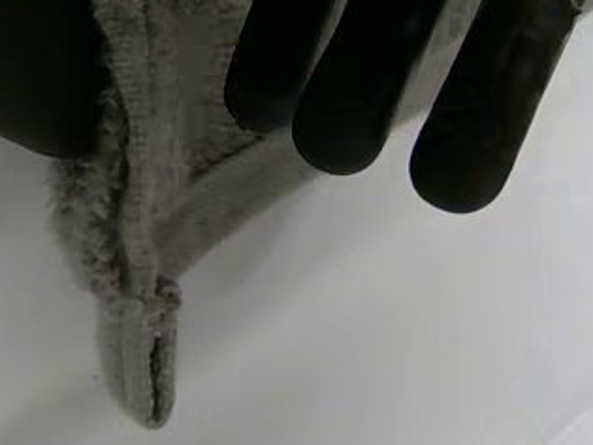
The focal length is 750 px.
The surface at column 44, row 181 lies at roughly 182 millimeters from the camera.
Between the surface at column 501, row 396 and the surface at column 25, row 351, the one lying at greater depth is the surface at column 501, row 396.
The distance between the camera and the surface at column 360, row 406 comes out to 222 millimeters.
